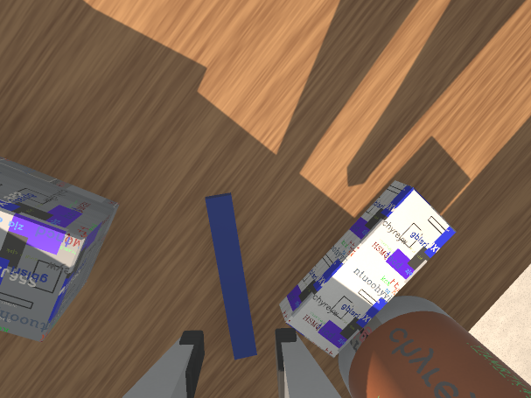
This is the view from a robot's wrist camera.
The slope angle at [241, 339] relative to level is 0 degrees.
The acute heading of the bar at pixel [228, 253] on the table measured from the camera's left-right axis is 83 degrees.
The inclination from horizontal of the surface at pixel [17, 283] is 0 degrees.
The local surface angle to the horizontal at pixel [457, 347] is 90 degrees.
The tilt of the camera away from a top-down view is 18 degrees.
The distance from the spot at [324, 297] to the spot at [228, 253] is 5.4 cm.
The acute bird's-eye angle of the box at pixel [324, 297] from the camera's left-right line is 48 degrees.
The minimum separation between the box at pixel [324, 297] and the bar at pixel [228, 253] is 1.7 cm.
